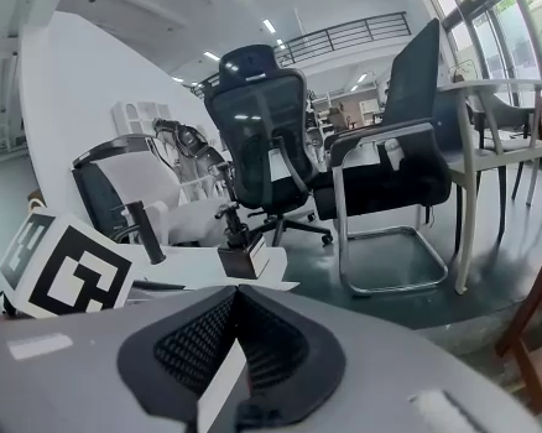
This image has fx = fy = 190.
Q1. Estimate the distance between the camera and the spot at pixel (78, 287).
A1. 7.4 centimeters

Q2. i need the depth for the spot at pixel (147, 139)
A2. 116.3 centimeters

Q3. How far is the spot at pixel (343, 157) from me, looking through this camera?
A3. 52.7 centimeters

